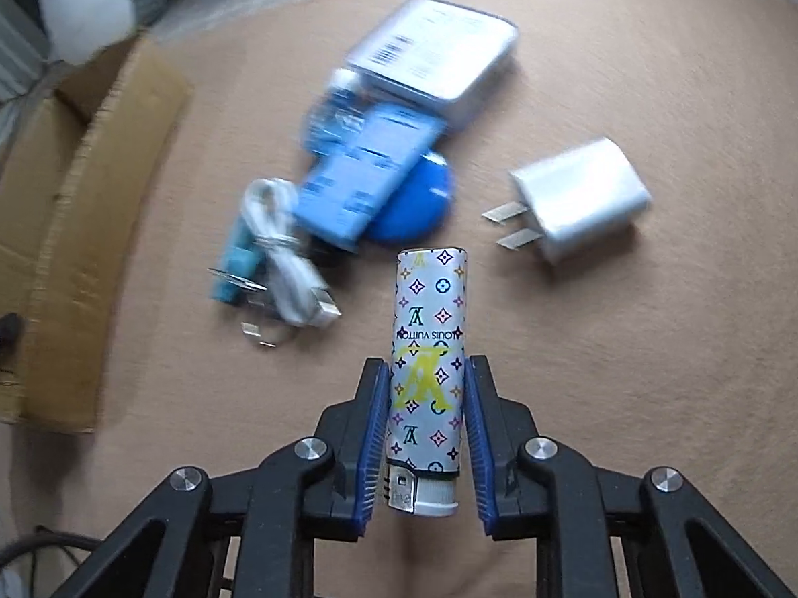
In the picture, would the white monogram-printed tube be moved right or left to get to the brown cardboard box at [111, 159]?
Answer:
left
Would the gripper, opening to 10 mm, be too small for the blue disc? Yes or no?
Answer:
yes
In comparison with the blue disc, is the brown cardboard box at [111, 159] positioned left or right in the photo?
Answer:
left
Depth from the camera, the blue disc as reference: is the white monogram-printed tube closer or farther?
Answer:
closer
